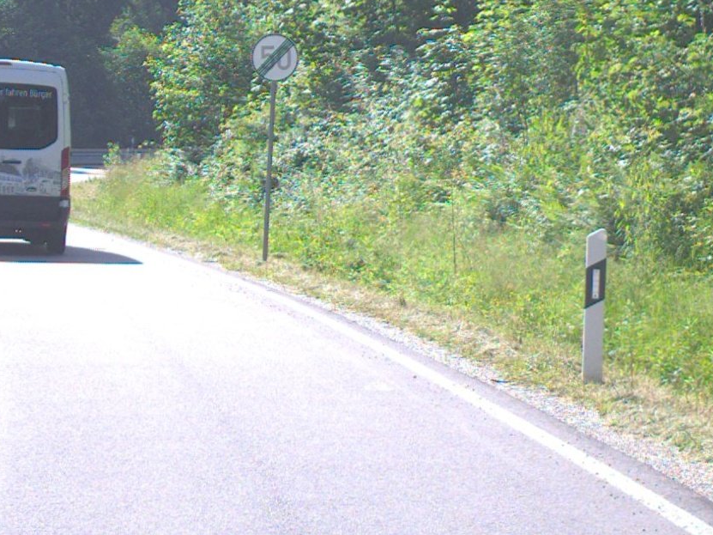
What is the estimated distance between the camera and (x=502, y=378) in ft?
61.6

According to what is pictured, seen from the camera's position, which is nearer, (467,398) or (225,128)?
(467,398)

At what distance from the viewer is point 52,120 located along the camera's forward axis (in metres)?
36.2

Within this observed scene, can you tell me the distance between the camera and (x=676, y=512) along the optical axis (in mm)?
12233

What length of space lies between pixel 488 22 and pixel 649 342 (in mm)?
20189

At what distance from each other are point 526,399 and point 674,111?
1328 centimetres

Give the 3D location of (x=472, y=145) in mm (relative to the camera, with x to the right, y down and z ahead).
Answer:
(1571, -1634, 39857)

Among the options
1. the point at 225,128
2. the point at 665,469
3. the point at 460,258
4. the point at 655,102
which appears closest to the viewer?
the point at 665,469

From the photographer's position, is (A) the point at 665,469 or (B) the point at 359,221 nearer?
(A) the point at 665,469

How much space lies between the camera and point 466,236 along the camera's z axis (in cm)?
3422

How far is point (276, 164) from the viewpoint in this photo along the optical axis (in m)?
57.2

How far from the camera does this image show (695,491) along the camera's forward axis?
511 inches

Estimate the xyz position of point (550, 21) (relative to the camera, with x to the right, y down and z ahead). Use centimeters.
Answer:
(266, -336, 4045)

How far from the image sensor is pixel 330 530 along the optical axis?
11429 mm

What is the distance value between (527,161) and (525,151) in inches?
4.8

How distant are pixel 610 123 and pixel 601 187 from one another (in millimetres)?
5486

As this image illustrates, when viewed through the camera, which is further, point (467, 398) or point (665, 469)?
point (467, 398)

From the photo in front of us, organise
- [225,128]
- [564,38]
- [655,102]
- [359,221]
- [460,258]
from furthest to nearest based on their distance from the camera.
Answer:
1. [225,128]
2. [359,221]
3. [564,38]
4. [460,258]
5. [655,102]

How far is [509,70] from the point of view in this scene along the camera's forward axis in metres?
42.1

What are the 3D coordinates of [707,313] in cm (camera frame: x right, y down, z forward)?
(265, 34, 2239)

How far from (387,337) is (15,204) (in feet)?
47.1

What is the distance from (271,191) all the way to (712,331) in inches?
1148

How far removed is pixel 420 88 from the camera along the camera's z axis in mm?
46927
